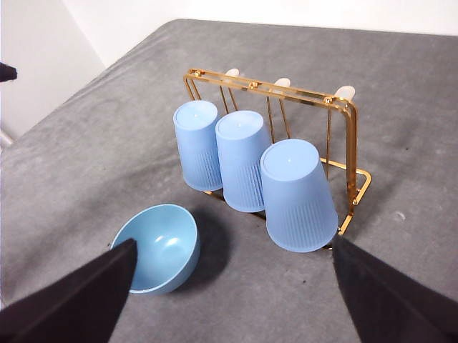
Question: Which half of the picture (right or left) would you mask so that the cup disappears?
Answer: right

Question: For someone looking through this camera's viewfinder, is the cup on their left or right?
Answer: right

